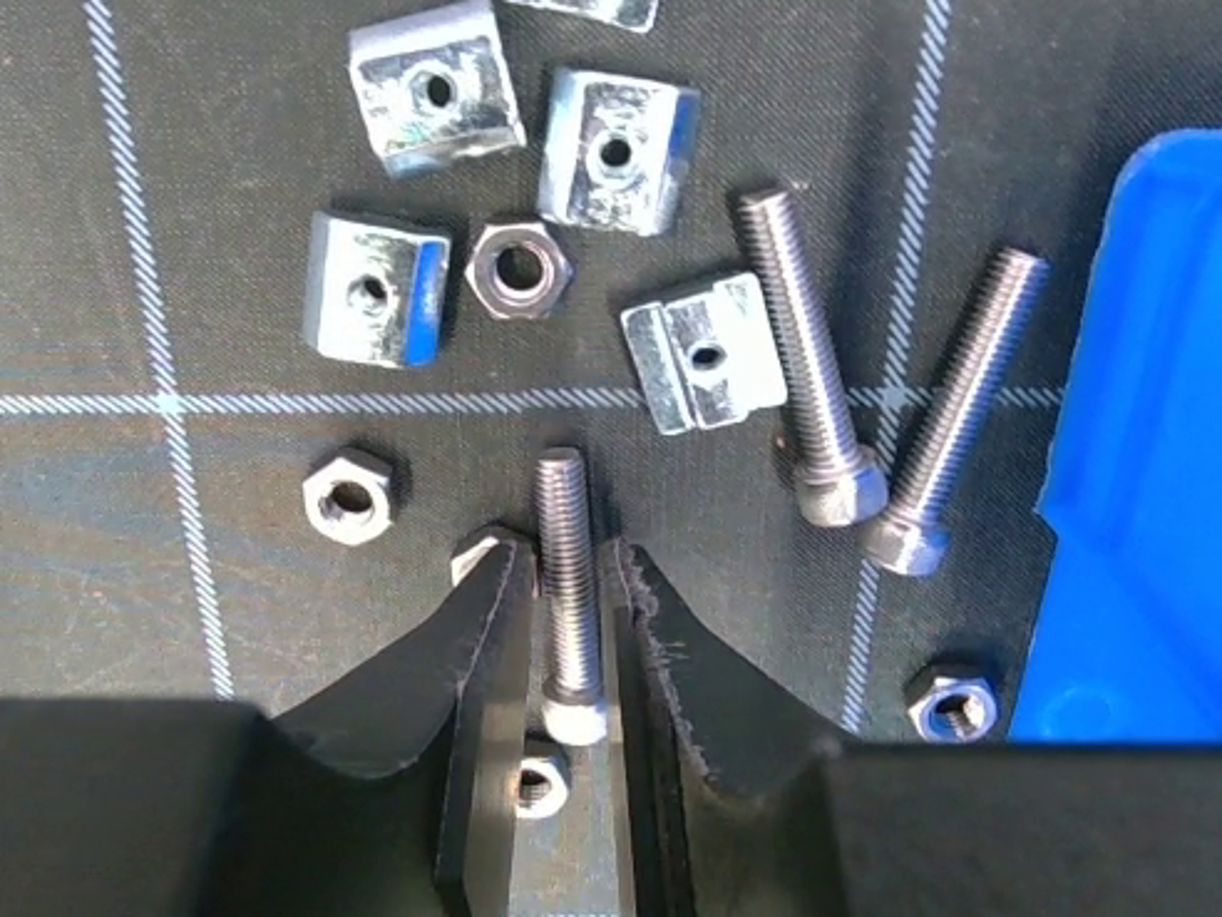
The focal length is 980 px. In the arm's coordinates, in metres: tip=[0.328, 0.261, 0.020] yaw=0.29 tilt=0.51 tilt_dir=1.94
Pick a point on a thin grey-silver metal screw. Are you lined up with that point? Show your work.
Thin grey-silver metal screw: at (572, 570)
Spot straight below the gripper: (565, 563)
Gap right in the image ~ 0.002 m
Gap up in the image ~ -0.002 m
Image right, in the arm's axes = (cos(yaw), sin(yaw)) = (cos(0.29), sin(0.29)) = (0.958, 0.286)
Image up, in the arm's axes = (-sin(yaw), cos(yaw)) = (-0.286, 0.958)
Move = gap right * image right + gap up * image up = 0.002 * (0.958, 0.286) + (-0.002) * (-0.286, 0.958) = (0.002, -0.001) m
New position = tip + move = (0.328, 0.261) + (0.002, -0.001) = (0.330, 0.260) m
Distance to move = sqrt(0.002**2 + (-0.001)**2) = 0.002 m
Lined up (within 0.02 m)? 0.002 < 0.02, so yes
